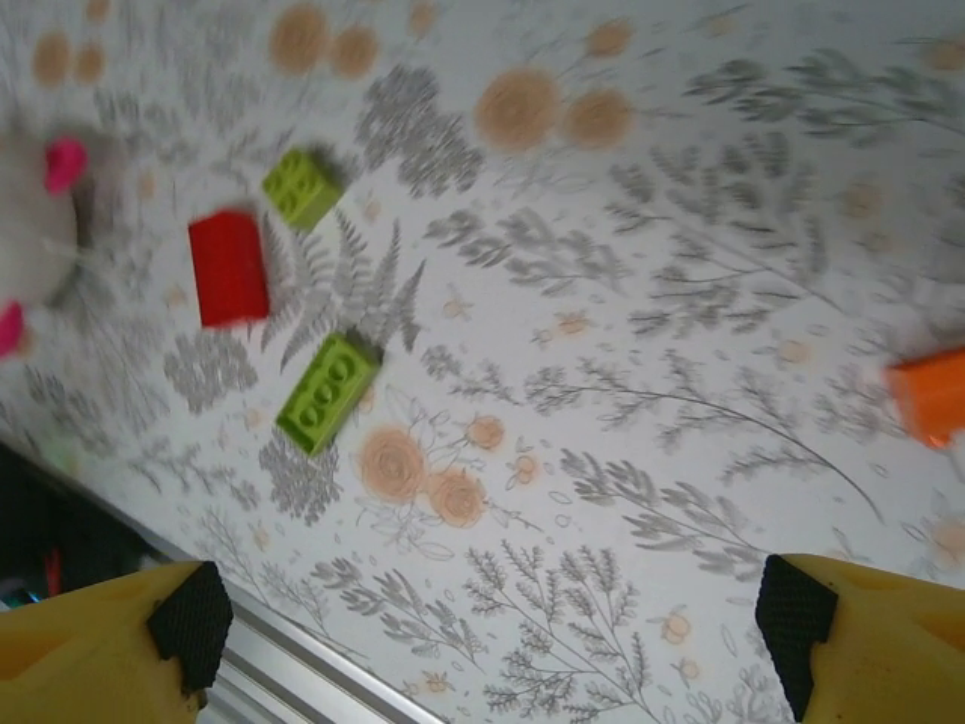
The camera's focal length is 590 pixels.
If the wrist rolled 180 degrees so the camera is upside down, would the orange plastic brick at x=926, y=385 show up to the left or right of the green lego at x=340, y=373?
Answer: left
Suppose a cable pulls the orange plastic brick at x=926, y=385 and the green lego at x=340, y=373 toward the lens at the same speed. Does the green lego at x=340, y=373 arrive first?
Answer: no
A robot must reject the incorrect claim about distance to the camera. Which does it reject: the green lego at x=340, y=373 is nearer or the orange plastic brick at x=926, y=385 is nearer?
Answer: the green lego is nearer
If the orange plastic brick at x=926, y=385 and the green lego at x=340, y=373 traded places in a tray, with the green lego at x=340, y=373 moving to where the orange plastic brick at x=926, y=385 is, which way in the image would the green lego at x=340, y=373 move, right or left?
Answer: right
